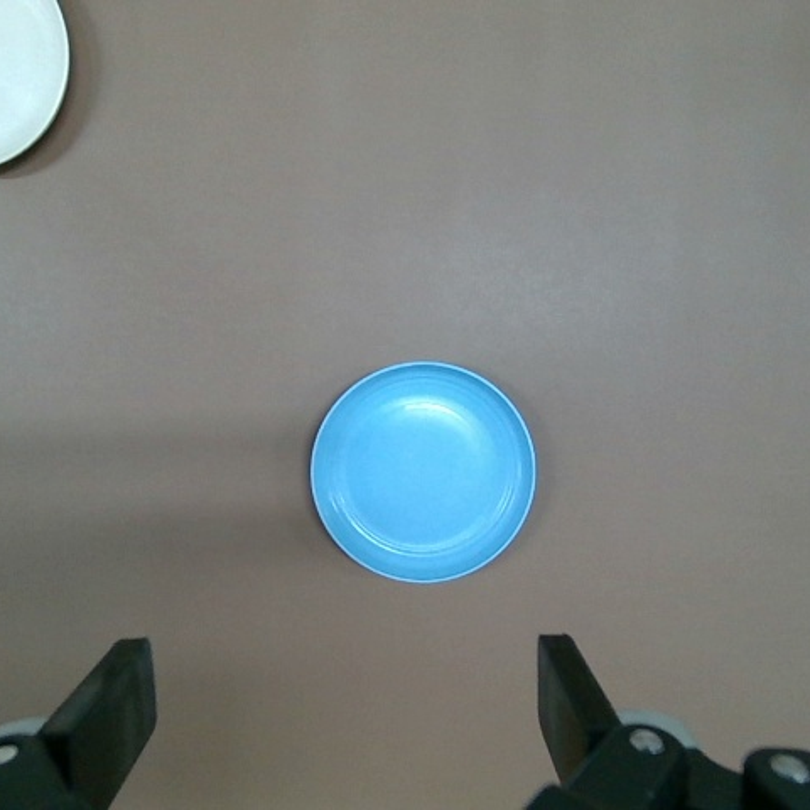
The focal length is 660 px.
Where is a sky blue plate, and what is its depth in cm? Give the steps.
Position in the image: (422, 456)
Edges: (311, 472), (535, 472)
Size in pixels = 535 − 311 = 224 px
True size ≈ 19.8 cm
Depth = focal length × true size ÷ size in pixels = 660 × 19.8 ÷ 224 = 58.3 cm
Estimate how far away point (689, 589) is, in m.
0.599
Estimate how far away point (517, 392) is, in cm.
58.7
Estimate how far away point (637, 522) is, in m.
0.595
